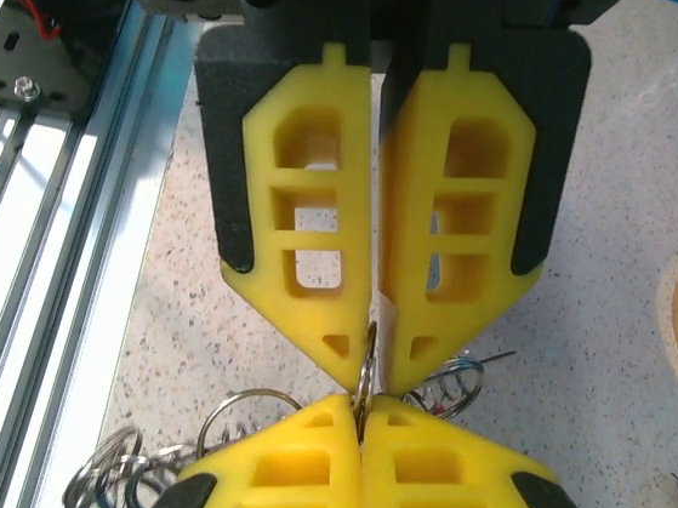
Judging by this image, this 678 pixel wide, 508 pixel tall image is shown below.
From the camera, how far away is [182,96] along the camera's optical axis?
0.342 m

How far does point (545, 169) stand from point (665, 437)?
360 millimetres

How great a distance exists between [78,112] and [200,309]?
0.498 ft

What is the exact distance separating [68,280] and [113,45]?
0.174m

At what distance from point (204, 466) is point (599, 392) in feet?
1.135

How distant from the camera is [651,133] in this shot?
0.458 metres

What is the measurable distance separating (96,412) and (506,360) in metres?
0.255

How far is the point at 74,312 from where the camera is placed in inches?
10.71

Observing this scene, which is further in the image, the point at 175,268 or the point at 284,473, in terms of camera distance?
the point at 175,268

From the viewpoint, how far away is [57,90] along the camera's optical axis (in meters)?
0.306

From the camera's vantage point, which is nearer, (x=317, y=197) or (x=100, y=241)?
(x=317, y=197)

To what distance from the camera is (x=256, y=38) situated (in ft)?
0.226

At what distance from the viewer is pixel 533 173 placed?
0.076 metres

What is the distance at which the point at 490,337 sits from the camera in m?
0.330

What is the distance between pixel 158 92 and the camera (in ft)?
1.111

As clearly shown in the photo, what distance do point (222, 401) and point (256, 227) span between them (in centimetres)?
21.7

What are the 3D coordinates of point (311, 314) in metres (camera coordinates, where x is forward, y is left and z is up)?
(0.084, 0.005, -0.011)

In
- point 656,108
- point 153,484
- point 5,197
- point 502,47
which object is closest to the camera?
point 502,47

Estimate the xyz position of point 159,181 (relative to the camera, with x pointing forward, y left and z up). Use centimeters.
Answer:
(31.3, 11.7, 4.8)

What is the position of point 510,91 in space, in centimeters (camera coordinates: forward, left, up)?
(7.2, -2.6, 2.5)

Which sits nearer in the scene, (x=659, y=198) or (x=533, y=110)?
(x=533, y=110)

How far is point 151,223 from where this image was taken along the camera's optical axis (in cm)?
30.2

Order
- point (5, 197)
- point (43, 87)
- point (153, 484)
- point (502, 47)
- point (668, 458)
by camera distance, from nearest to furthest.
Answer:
point (502, 47) < point (153, 484) < point (5, 197) < point (43, 87) < point (668, 458)
